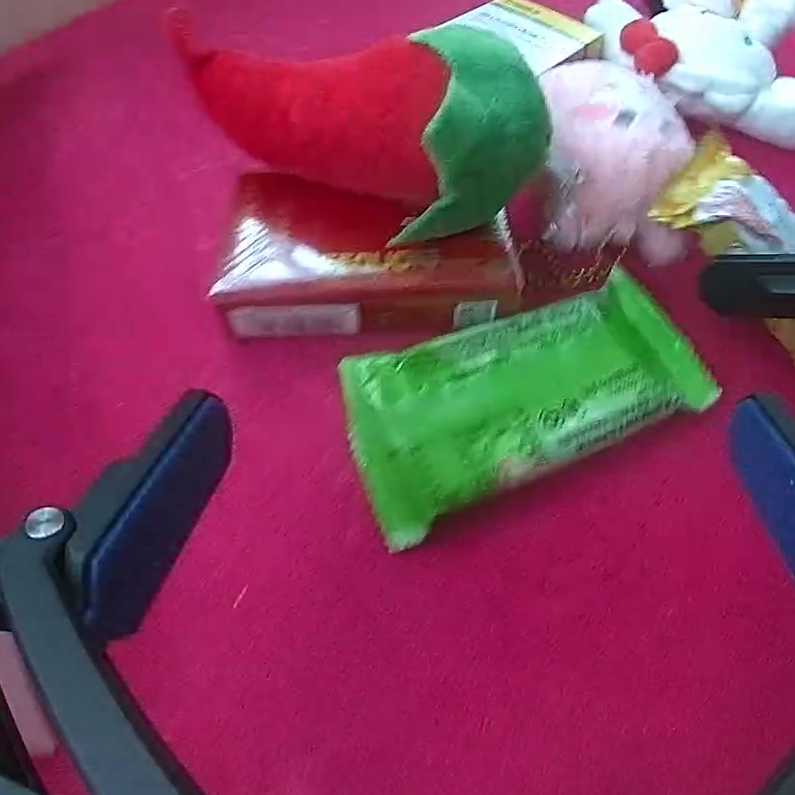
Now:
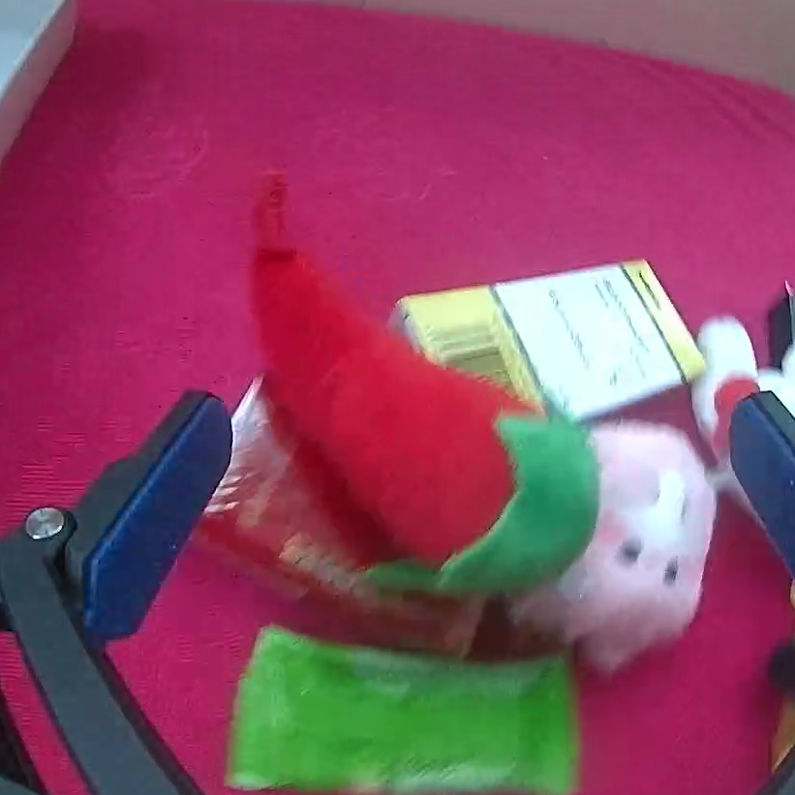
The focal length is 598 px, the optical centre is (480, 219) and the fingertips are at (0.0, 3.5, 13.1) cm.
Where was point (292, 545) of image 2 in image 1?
[322, 267]
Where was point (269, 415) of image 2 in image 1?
[257, 197]
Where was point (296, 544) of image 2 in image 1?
[325, 264]
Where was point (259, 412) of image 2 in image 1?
[248, 207]
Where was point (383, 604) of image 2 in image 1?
[424, 276]
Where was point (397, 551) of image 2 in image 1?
[400, 207]
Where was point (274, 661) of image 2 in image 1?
[364, 383]
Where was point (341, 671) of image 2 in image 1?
[428, 360]
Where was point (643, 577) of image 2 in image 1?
[639, 132]
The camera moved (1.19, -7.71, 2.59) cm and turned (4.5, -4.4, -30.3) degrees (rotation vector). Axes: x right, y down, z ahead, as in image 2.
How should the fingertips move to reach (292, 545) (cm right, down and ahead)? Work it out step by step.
In image 1: (322, 267)
Lens distortion: too large to triangulate
Estimated depth ≈ 12.5 cm
Right of the camera ≈ -4.6 cm
Down from the camera ≈ 8.0 cm
Offset = (right, down, depth) - fingertips = (-4.6, 8.0, 12.5) - (0.0, 3.5, 13.1) = (-4.6, 4.5, -0.6) cm
Between the fingers? no
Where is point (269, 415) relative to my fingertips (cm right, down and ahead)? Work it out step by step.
In image 1: (257, 197)
Lens distortion: too large to triangulate
Estimated depth ≈ 14.4 cm
Right of the camera ≈ -5.5 cm
Down from the camera ≈ 5.2 cm
Offset = (right, down, depth) - fingertips = (-5.5, 5.2, 14.4) - (0.0, 3.5, 13.1) = (-5.5, 1.7, 1.3) cm
Between the fingers? no
